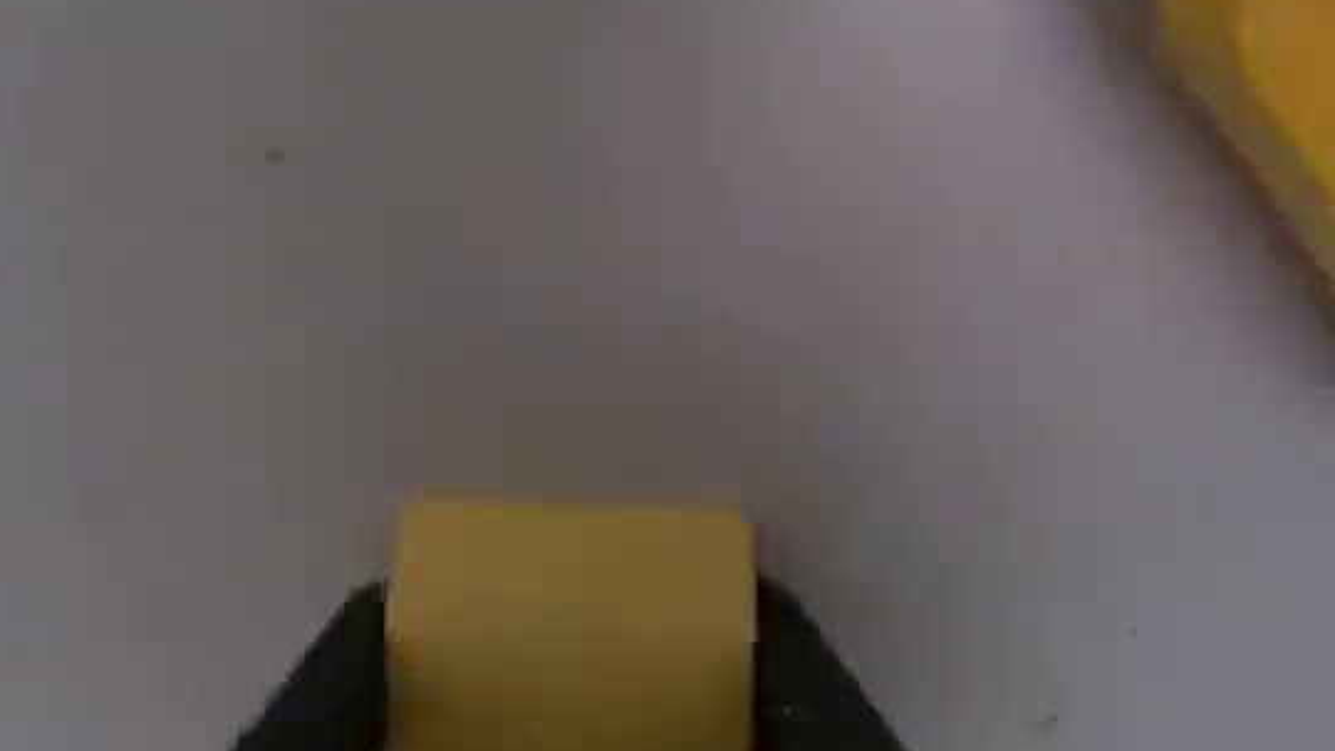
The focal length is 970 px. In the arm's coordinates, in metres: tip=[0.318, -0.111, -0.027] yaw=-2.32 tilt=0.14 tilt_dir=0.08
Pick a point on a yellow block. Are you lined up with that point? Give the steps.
Yellow block: at (568, 623)
Where the gripper would land: (568, 645)
Gap right in the image ≈ 0.001 m
Gap up in the image ≈ 0.013 m
Image right, in the arm's axes = (cos(yaw), sin(yaw)) = (cos(-2.32), sin(-2.32)) = (-0.681, -0.732)
Image up, in the arm's axes = (-sin(yaw), cos(yaw)) = (0.732, -0.681)
Move = gap right × image right + gap up × image up = 0.001 × (-0.681, -0.732) + 0.013 × (0.732, -0.681) = (0.009, -0.010) m
New position = tip + move = (0.318, -0.111) + (0.009, -0.010) = (0.327, -0.121) m
Length of the move = √(0.009² + (-0.010)²) = 0.013 m
Lined up (within 0.02 m)? 0.013 < 0.02, so yes
